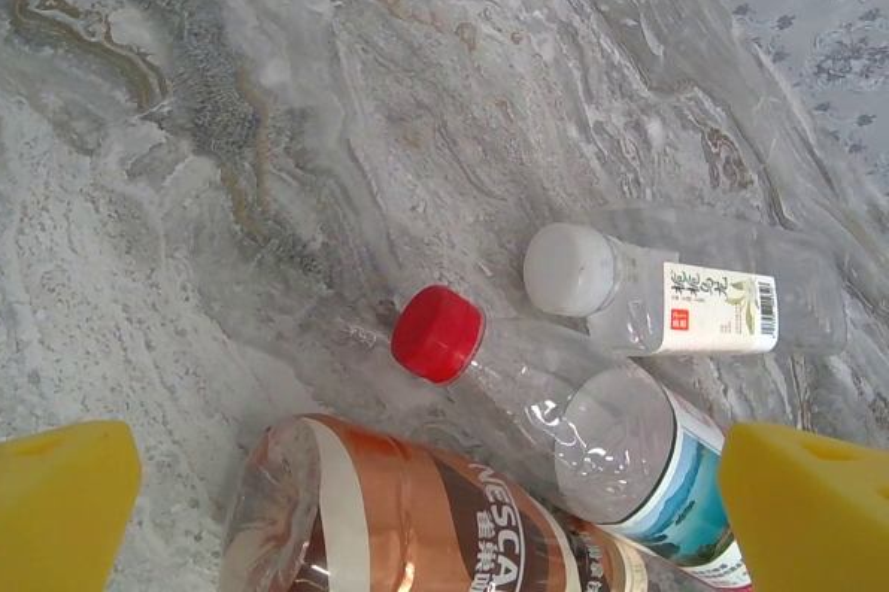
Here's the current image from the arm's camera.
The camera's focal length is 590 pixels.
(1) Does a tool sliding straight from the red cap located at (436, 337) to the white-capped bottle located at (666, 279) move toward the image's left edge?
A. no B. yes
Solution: A
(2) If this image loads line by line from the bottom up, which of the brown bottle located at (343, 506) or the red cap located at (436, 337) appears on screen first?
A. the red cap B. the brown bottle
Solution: B
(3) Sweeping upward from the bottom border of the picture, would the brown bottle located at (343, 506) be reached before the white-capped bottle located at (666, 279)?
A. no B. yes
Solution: B
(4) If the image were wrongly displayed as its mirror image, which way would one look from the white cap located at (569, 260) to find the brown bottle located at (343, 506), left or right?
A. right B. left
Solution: A
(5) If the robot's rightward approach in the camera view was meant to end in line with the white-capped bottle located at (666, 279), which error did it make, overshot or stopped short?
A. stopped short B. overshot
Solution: A
